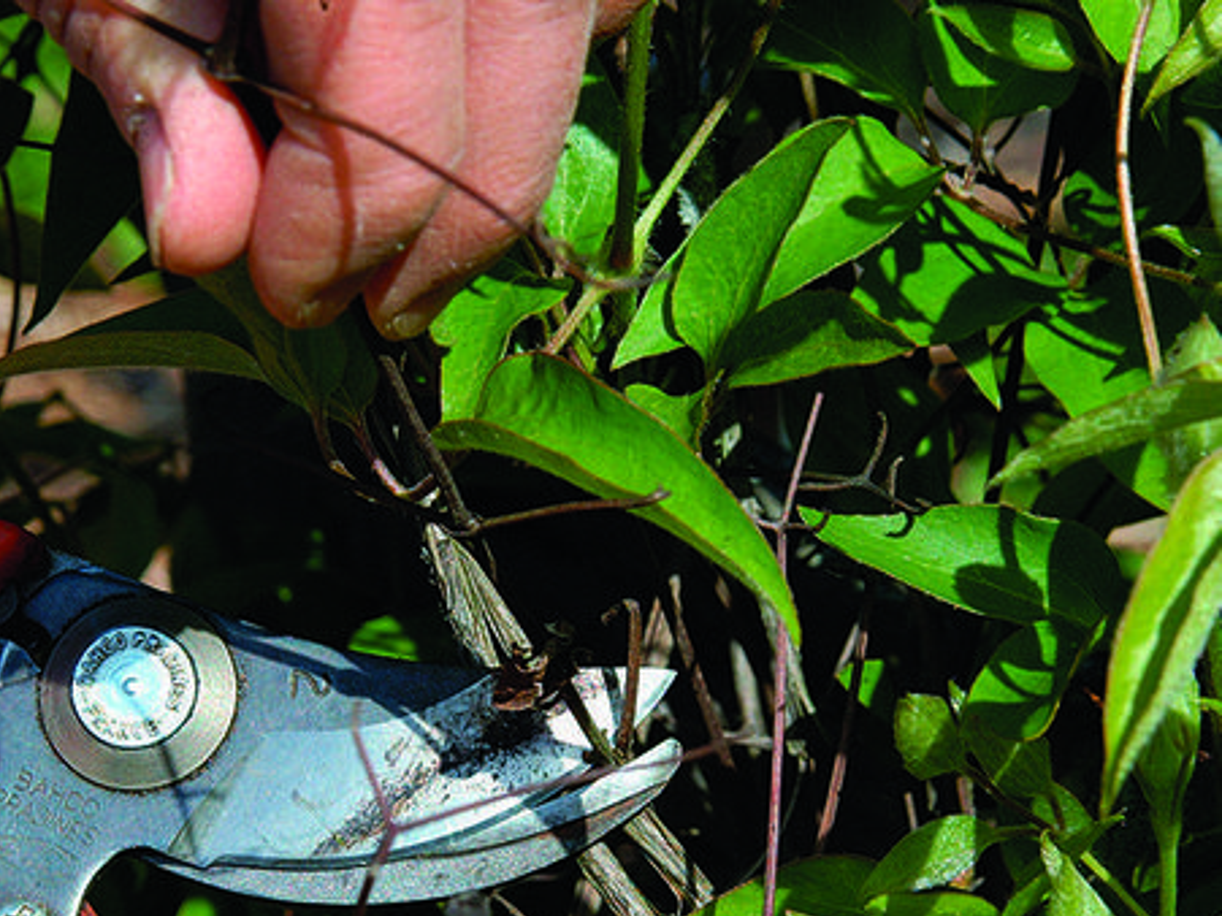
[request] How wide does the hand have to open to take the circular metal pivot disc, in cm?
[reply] 2.3
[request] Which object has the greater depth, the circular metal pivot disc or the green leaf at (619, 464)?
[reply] circular metal pivot disc
